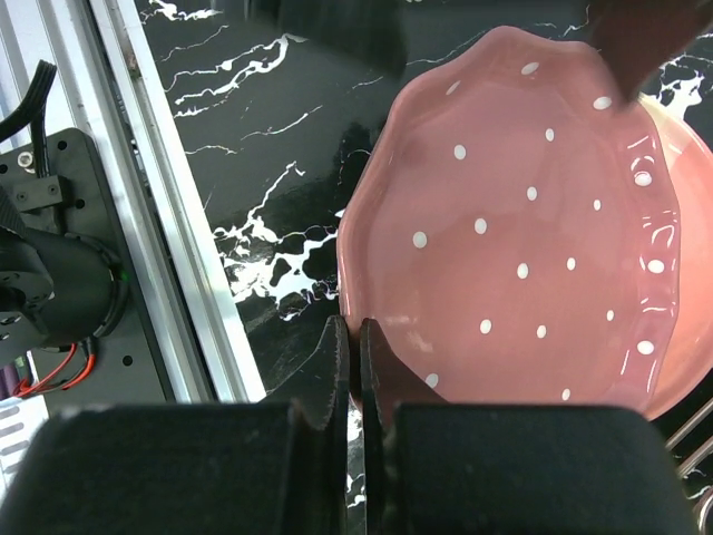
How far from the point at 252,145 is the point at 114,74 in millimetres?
113

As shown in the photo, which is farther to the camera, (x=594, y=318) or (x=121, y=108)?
(x=121, y=108)

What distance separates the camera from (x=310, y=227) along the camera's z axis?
0.264 metres

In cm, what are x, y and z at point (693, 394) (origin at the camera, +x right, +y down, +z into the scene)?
(18.6, 6.8, 24.1)

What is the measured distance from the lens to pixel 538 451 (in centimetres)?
3.2

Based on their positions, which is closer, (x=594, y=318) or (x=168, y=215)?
(x=594, y=318)

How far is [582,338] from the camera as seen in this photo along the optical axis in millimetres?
184

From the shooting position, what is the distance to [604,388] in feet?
0.625

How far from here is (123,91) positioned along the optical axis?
0.288 m

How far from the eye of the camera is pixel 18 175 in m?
0.271

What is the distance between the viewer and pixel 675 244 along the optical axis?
19.1cm

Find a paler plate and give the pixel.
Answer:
(686, 234)

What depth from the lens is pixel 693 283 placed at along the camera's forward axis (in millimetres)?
238

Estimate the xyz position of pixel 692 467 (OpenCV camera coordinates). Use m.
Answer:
(0.182, 0.107, 0.237)

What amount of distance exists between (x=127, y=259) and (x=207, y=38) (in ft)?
0.495

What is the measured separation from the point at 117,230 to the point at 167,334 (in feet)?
0.237

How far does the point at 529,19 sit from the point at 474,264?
0.644 feet

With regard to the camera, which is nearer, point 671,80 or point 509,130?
point 509,130

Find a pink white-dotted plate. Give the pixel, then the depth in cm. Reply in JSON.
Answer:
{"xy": [524, 212], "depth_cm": 17.2}
